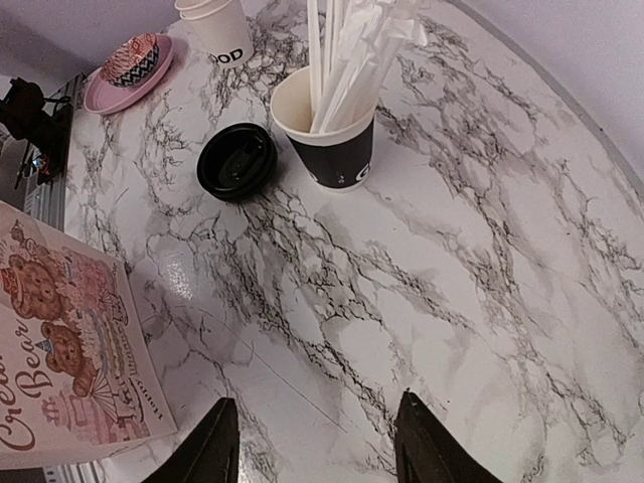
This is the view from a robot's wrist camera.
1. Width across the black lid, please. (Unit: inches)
roughly 3.4 inches
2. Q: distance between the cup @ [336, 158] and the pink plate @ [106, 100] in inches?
roughly 19.8 inches
